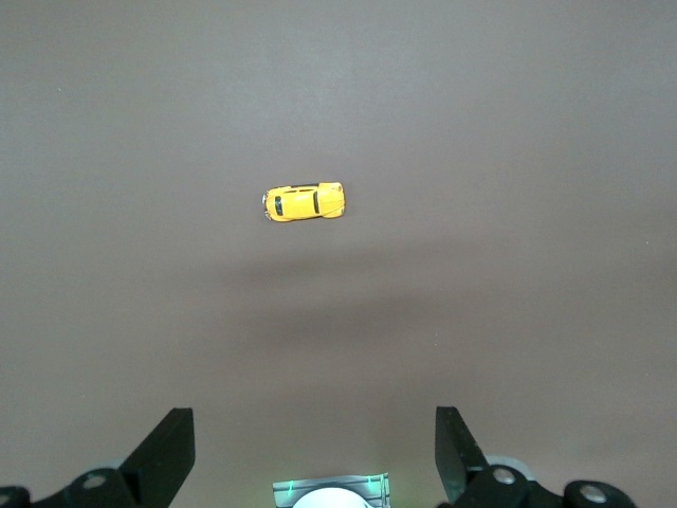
Input: Give the 3D distance separating pixel (477, 193) and the car near (303, 201).
Output: 24.5 cm.
Input: If you stretched a string from pixel (248, 158) straight to pixel (350, 236), how long would it be?
Output: 17.7 cm.
Input: Depth of the car near (303, 201) from the viewer?
Output: 54.3 cm.
Input: Compute the norm of the vector from pixel (179, 359) to pixel (31, 54).
Output: 44.7 cm.
Input: depth from camera for pixel (179, 359)
Output: 62.3 cm.
Input: Where along the depth axis is pixel (350, 236), counting from the camera?
Output: 58.6 cm.
Input: I'd like the distance from the camera to pixel (248, 158).
Output: 55.3 cm.
Input: Work out how far pixel (175, 164) is from the camera's viewpoint.
Output: 55.0 cm.
